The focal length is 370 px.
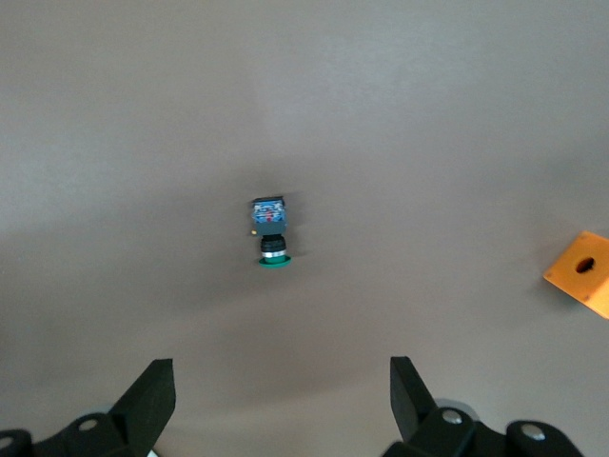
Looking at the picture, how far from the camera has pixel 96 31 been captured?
0.379m

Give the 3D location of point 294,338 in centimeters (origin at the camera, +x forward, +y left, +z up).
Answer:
(47.5, 1.6, -14.0)

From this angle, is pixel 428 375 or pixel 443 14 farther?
pixel 428 375

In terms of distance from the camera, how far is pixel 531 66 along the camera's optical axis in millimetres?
381

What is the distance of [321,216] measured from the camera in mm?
430

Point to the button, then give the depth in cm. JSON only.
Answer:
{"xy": [268, 231], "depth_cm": 40.6}

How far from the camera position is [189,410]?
1.671 feet

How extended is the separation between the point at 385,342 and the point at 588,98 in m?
0.358

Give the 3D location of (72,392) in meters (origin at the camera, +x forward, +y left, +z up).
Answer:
(0.505, 0.324, -0.225)

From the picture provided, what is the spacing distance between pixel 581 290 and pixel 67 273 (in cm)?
59.7

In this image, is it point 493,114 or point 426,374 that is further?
point 426,374

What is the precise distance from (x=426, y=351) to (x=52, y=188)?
50.1cm

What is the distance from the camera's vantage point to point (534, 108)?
1.288 ft

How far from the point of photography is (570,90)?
15.24 inches

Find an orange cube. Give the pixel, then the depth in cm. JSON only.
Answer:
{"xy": [581, 272], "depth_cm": 41.3}

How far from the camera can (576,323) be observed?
0.462 m

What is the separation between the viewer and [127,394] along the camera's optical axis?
4.79 inches

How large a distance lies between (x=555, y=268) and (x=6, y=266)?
0.672m

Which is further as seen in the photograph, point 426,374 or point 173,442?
point 173,442
